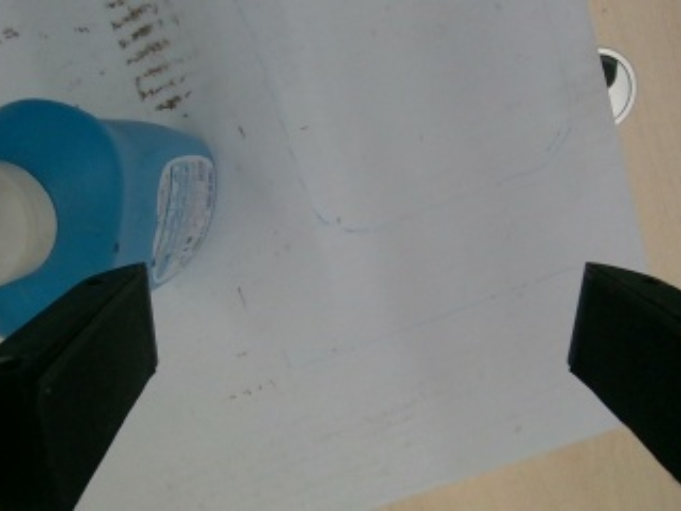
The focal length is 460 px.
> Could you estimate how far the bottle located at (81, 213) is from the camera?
147 mm
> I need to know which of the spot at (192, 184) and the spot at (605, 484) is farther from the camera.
the spot at (605, 484)
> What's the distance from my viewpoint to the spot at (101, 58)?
276 mm
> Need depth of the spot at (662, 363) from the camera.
77 mm
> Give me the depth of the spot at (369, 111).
293 mm
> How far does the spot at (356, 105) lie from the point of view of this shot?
292 mm
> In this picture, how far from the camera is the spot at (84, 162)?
148 mm
